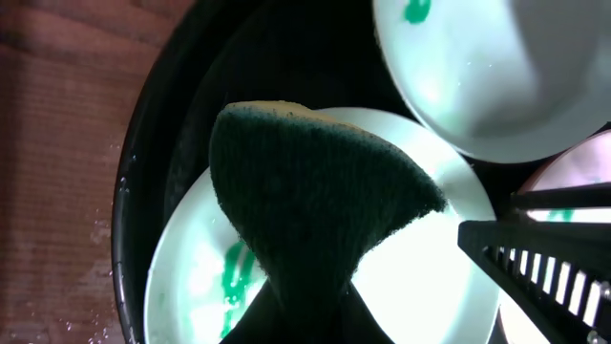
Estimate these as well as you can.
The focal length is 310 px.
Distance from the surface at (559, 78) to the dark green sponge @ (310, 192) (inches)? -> 8.0
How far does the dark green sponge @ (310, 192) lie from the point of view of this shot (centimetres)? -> 6.5
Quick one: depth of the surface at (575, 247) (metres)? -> 0.104
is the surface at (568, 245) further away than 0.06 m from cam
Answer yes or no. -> Yes
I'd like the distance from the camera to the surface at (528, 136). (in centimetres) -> 18.3
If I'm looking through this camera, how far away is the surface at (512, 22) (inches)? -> 6.8
